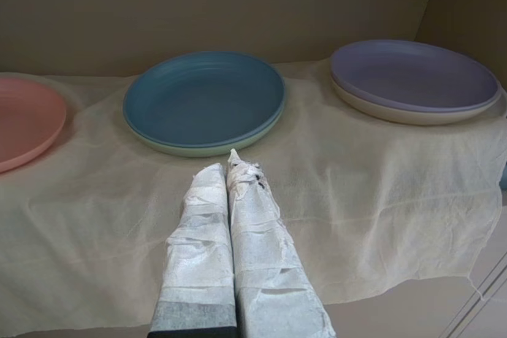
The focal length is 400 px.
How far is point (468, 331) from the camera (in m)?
0.688
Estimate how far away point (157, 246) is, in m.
0.439
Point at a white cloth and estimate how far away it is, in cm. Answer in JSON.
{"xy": [18, 252], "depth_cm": 42.9}
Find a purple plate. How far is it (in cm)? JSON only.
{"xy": [408, 75], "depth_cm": 52.5}
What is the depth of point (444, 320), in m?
0.642
